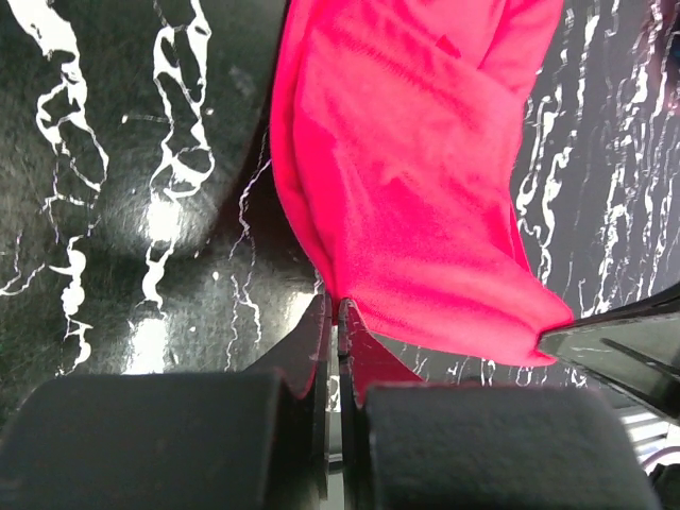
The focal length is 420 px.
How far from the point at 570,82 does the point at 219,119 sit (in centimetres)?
33.5

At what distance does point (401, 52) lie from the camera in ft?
0.810

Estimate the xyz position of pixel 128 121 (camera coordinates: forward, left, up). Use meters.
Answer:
(0.188, 0.097, 0.063)

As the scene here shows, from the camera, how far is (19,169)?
6.62 inches

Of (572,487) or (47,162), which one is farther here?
(47,162)

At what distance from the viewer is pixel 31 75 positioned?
0.166 meters

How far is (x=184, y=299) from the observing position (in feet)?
0.695

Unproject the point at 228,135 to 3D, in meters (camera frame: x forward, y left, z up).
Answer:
(0.214, 0.058, 0.064)

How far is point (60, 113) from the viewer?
17.3 centimetres

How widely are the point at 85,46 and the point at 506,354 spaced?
0.867ft

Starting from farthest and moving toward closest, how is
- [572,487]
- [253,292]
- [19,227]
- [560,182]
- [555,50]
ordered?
[560,182]
[555,50]
[253,292]
[19,227]
[572,487]

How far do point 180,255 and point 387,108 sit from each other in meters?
0.145

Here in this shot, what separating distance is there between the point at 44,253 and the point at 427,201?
19.7 cm

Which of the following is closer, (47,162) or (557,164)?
(47,162)

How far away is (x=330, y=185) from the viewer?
0.196 meters

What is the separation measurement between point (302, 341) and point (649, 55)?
56.1 cm

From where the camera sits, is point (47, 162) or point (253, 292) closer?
point (47, 162)

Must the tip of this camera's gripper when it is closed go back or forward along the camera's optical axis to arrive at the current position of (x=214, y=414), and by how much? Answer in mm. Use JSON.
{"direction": "back", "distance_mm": 109}

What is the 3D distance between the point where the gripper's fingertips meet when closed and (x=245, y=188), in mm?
105

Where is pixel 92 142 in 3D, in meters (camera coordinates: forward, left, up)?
(0.181, 0.110, 0.051)

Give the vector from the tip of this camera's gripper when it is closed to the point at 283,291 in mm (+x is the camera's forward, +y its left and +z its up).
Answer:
(93, 32, 0)

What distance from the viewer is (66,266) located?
181 millimetres

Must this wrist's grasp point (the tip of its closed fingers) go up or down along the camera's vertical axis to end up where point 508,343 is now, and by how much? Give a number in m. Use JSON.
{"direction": "down", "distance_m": 0.031}

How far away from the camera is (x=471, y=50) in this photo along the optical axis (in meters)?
0.283

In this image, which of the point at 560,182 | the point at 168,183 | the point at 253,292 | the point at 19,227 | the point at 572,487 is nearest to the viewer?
the point at 572,487

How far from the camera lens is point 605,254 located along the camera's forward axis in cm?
46.0

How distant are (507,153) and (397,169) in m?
0.097
